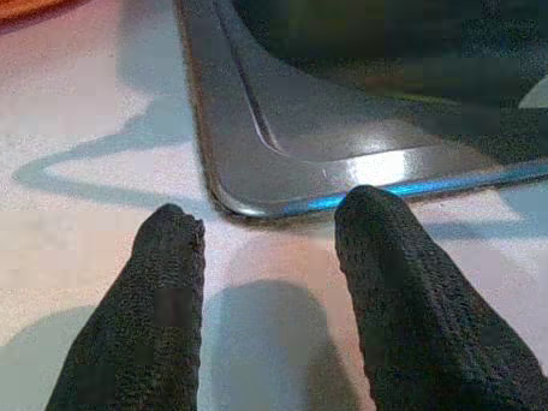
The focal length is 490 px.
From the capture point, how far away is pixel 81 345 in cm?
6.5

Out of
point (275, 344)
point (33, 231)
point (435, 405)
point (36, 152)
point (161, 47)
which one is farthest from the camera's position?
point (161, 47)

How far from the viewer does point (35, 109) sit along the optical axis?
19.3cm

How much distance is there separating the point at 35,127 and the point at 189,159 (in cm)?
6.8

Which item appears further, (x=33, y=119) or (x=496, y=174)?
(x=33, y=119)

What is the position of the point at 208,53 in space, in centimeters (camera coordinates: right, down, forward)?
(-3.2, -7.2, 22.7)

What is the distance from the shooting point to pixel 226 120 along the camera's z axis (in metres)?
0.18

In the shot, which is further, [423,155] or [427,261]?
[423,155]

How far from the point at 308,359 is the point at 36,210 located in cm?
9.7

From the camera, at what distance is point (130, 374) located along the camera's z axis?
0.196 feet

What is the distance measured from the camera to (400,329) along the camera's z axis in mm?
72

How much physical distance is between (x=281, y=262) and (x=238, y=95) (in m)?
0.09

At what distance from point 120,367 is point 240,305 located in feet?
0.21

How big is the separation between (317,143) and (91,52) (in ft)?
0.45

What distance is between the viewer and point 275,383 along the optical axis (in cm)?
10.8

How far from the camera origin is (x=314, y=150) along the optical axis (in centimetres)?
16.8

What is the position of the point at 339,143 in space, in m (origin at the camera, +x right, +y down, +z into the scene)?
(0.023, -0.021, 0.171)

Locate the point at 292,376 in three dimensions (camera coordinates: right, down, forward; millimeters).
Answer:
(4, 39, 109)

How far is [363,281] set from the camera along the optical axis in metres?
0.09

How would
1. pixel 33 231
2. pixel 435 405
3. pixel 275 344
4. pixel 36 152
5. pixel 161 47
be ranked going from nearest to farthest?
1. pixel 435 405
2. pixel 275 344
3. pixel 33 231
4. pixel 36 152
5. pixel 161 47

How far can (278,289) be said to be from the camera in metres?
0.13

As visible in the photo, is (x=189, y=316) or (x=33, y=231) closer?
(x=189, y=316)

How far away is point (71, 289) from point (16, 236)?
3.0 centimetres
